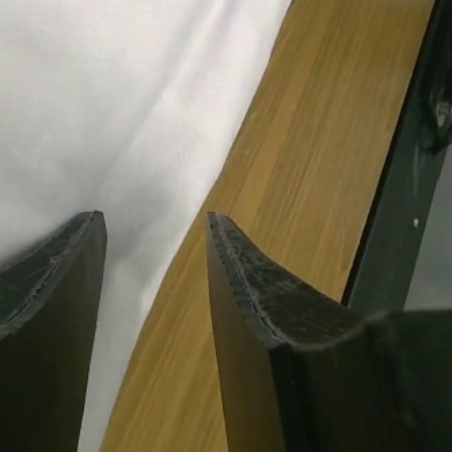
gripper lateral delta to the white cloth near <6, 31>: 4 centimeters to the left
